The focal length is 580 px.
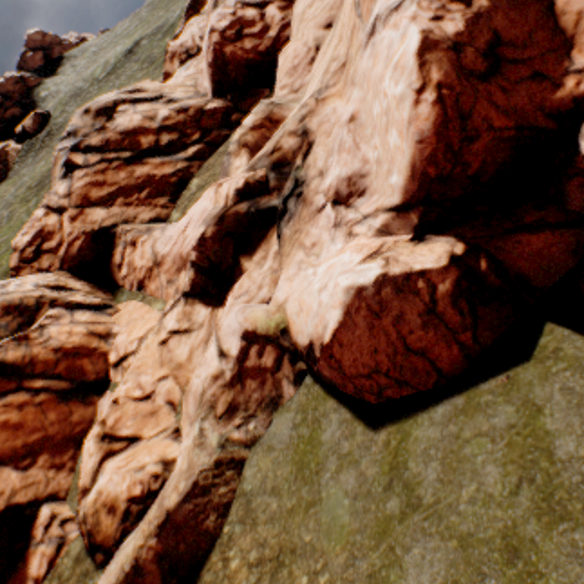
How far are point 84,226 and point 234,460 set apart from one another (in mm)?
20856

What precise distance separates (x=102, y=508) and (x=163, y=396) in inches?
158

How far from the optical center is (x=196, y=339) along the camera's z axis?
913 inches

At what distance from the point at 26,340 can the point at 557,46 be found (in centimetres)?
2422

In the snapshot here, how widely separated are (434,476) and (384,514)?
4.83 ft

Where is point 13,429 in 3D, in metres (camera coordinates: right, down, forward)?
(-11.14, 5.26, 24.57)

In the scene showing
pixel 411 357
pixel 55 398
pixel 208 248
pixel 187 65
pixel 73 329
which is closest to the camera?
pixel 411 357

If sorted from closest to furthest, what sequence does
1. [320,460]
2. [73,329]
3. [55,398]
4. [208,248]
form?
[320,460], [208,248], [55,398], [73,329]

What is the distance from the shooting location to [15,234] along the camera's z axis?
182 feet

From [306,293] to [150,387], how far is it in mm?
8982

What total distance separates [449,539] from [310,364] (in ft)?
20.6

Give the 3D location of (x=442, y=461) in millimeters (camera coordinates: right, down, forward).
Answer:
(3290, 3595, 13232)

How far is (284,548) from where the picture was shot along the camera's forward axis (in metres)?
15.2

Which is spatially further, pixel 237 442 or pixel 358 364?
pixel 237 442

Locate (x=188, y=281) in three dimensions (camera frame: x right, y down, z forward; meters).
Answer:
(-4.26, -0.62, 24.28)

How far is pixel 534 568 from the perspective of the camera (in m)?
10.9

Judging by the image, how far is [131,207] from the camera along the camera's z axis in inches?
1332

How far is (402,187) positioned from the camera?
15.3 meters

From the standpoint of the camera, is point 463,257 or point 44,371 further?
point 44,371

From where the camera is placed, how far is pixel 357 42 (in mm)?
19726

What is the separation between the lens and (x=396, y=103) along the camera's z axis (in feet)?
47.2

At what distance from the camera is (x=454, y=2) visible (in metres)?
14.6

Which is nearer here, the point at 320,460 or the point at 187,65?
the point at 320,460
